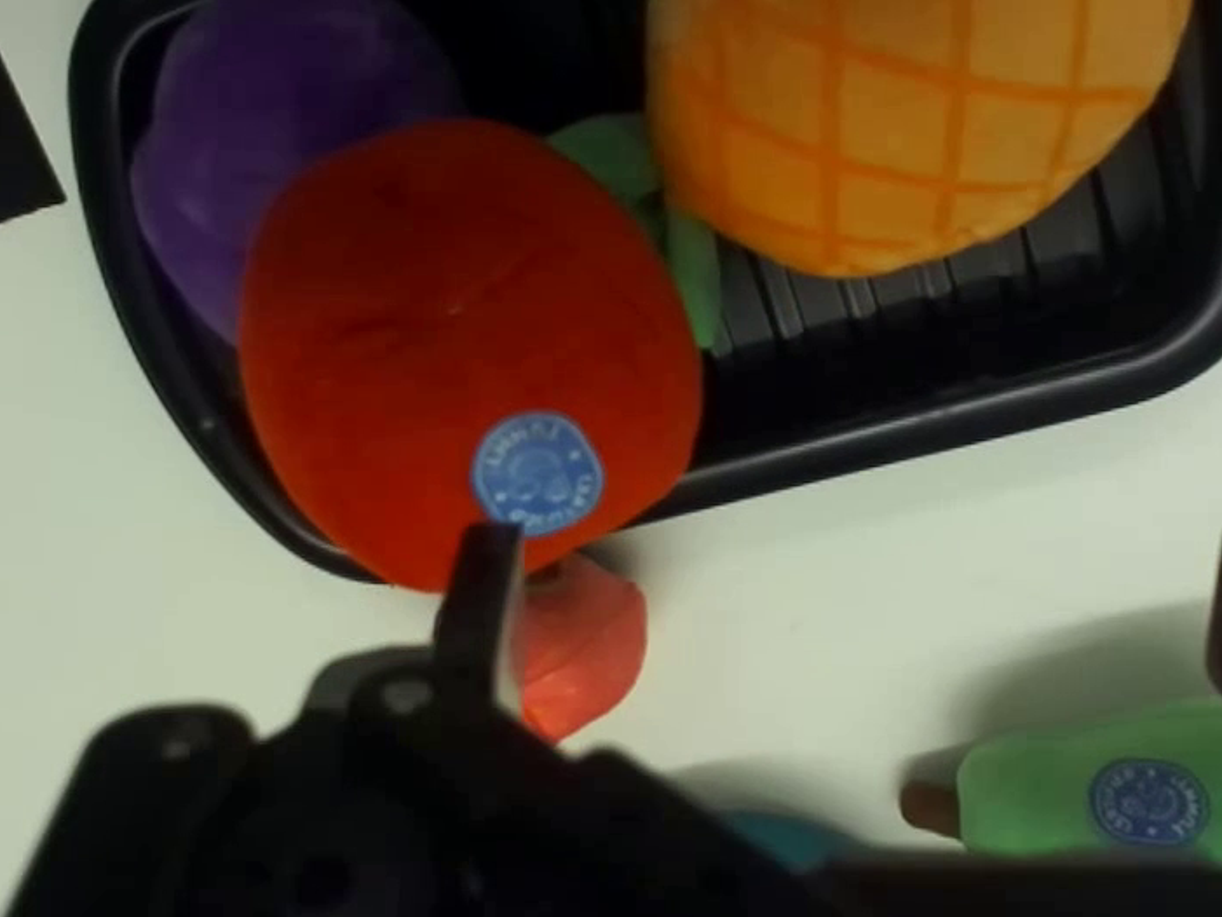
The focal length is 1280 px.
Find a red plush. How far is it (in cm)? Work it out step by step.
Pixel: (464, 342)
Edges: (357, 146), (561, 554)
Span in pixels = √((561 - 357)² + (554 - 146)²) = 456 px
Actual span ≈ 7.6 cm
Depth = focal length × actual span / span in pixels = 1280 × 7.6 / 456 = 21.3 cm
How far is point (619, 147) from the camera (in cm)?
25.5
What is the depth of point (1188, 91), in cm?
25.1
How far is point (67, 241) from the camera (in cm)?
33.1
